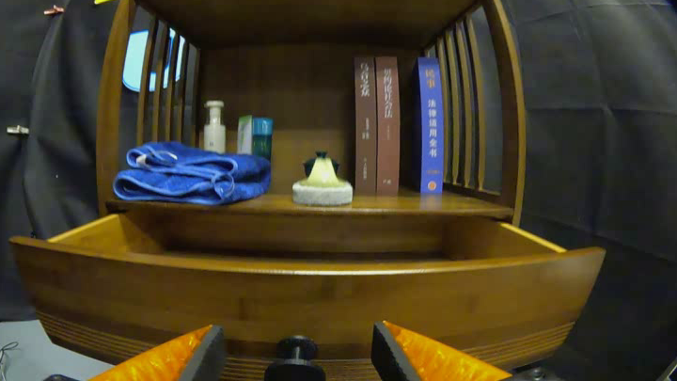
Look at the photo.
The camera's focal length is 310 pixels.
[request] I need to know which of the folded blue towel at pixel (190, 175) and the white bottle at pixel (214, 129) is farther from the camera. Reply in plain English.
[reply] The white bottle is more distant.
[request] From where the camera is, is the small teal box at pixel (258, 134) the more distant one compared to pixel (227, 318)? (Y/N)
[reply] Y.
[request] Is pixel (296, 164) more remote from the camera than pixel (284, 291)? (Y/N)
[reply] Y.
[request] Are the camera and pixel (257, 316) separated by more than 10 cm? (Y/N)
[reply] Y.
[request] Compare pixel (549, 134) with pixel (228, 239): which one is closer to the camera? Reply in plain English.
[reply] Going with pixel (228, 239).
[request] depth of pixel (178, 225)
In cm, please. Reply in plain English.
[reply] 40.9 cm.
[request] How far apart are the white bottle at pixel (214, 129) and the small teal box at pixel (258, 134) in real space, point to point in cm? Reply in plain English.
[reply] The distance is about 8.7 cm.
